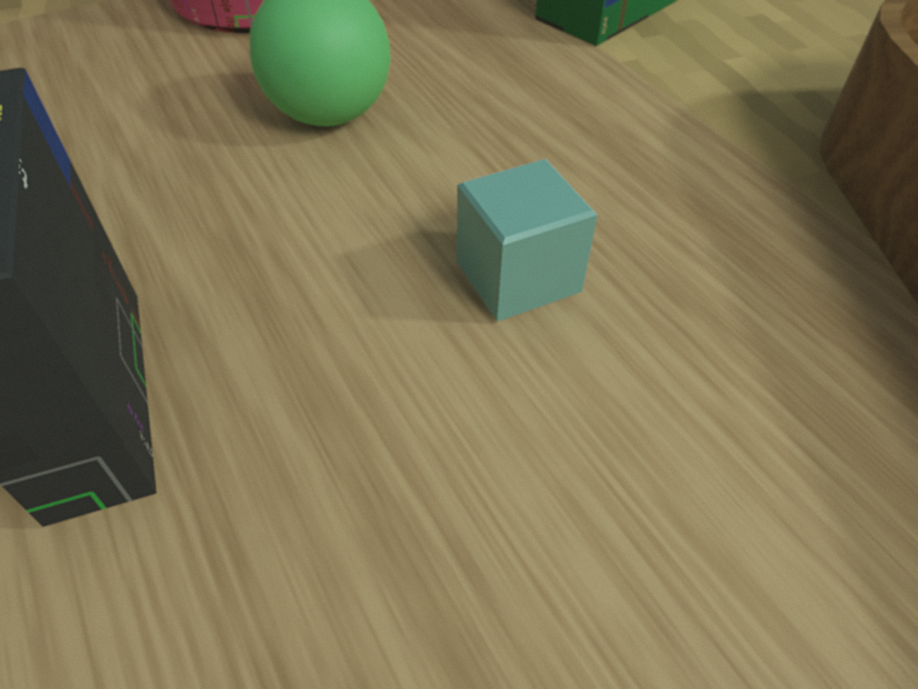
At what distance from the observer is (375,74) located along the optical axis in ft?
0.92

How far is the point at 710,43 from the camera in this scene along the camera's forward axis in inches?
14.01

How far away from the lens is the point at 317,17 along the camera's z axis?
0.857 ft

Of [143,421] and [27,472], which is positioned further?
[143,421]

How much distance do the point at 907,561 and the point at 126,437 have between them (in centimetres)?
20.1

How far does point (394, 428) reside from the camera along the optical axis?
20.6cm

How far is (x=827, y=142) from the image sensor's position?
0.29 metres

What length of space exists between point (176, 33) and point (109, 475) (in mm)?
269

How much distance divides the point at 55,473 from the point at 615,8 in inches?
12.37

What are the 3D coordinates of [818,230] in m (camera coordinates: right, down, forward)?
(0.135, -0.043, 0.264)

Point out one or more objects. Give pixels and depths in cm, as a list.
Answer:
- ball (319, 57): 26.4 cm
- block (523, 237): 20.7 cm

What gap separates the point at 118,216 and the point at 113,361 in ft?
0.35

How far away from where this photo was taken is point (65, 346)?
0.15 metres

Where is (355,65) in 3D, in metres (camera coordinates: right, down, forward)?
(-0.040, -0.107, 0.270)

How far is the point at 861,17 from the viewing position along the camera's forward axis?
37.5 cm

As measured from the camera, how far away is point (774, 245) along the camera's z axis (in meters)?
0.26

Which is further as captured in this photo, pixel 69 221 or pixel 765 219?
pixel 765 219

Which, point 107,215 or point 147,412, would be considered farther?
point 107,215
